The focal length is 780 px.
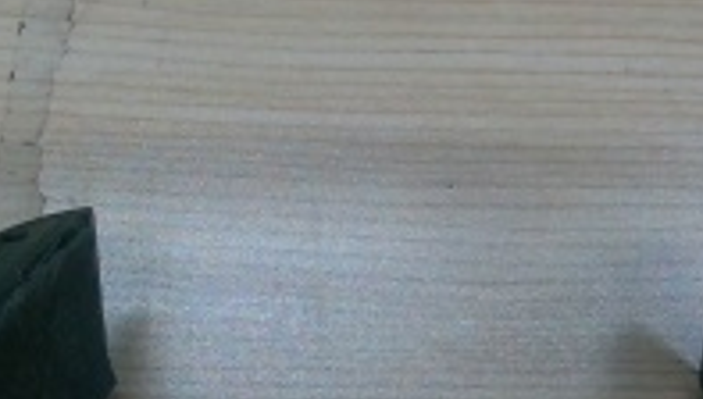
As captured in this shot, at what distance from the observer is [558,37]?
140 millimetres

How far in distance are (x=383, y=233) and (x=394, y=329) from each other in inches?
0.62

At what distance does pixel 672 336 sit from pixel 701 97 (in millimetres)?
45

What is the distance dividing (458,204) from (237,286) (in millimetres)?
37

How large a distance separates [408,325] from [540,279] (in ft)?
0.071

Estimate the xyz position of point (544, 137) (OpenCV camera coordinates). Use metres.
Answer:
(0.032, -0.010, 0.130)

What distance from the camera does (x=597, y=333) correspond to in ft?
0.373

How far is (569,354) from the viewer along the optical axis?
112 mm

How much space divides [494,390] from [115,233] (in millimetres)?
62

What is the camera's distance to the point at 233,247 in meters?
0.119

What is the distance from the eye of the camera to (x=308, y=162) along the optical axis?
0.127 meters

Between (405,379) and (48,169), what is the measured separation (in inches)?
2.61

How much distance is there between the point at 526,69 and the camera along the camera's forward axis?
136 mm

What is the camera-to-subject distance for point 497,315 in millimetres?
115

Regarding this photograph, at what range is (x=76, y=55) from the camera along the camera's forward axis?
0.446 feet

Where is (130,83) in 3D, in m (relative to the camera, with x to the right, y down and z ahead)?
(-0.038, -0.020, 0.133)

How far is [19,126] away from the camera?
129 mm

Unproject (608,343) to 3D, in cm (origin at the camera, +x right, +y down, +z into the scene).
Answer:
(3.8, 2.1, 11.3)
